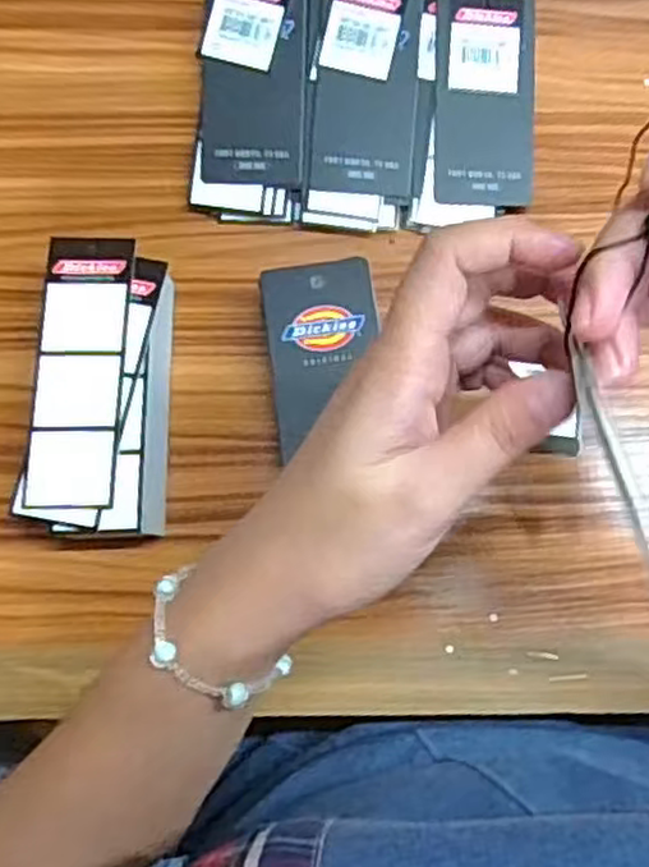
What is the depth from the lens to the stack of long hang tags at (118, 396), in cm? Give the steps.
Edges: (101, 239), (86, 538)
Real size across the line of sight ≈ 13.4 cm
Size in pixels = √((101 - 86)² + (538 - 239)²) = 299 px
Focal length ≈ 850 px
Distance from the camera = focal length · real size / size in pixels = 850 · 13.4 / 299 = 38.1 cm
